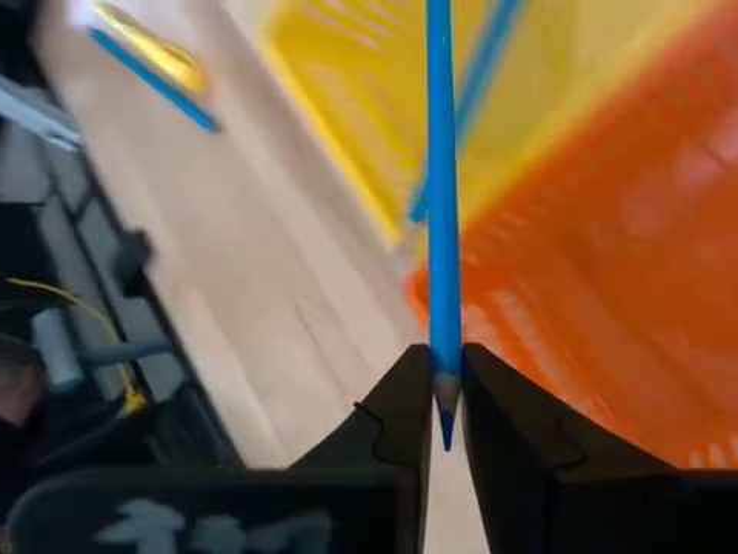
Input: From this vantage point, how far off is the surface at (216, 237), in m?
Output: 0.317 m
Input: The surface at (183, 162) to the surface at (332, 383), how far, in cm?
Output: 17.5 cm
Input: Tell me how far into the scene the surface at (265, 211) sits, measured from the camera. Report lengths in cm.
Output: 28.6 cm
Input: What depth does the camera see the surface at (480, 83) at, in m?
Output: 0.198 m
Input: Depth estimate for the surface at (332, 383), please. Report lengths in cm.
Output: 27.1 cm
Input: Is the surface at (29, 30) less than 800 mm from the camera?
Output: Yes
